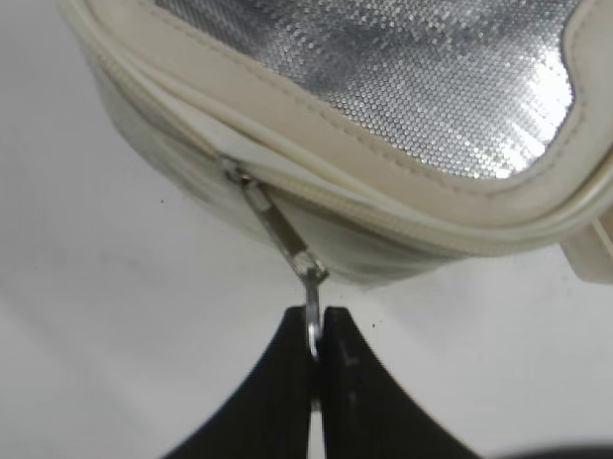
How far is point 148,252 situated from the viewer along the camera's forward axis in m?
0.257

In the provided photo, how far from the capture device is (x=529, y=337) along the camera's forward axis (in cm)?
24.7

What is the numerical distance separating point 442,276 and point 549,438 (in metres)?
0.089

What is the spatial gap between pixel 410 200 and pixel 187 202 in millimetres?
166

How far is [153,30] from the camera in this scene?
126 millimetres

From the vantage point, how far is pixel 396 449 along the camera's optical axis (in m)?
0.066

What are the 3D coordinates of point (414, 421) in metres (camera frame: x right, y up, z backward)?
(0.016, -0.029, -0.074)

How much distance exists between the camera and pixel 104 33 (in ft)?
0.402

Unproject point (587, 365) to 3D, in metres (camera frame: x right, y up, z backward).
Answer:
(0.138, -0.067, -0.244)

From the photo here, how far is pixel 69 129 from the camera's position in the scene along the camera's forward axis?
0.271 meters

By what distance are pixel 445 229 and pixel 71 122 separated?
23.1cm

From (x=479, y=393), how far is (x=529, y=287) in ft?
0.194

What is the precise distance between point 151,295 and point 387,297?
122mm

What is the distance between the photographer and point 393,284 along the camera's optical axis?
0.830 feet

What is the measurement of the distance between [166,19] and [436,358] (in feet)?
0.642

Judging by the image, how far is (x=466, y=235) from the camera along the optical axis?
0.123m

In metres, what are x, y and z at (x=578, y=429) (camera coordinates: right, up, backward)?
(0.130, -0.095, -0.238)

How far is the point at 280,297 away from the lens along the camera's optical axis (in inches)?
9.93
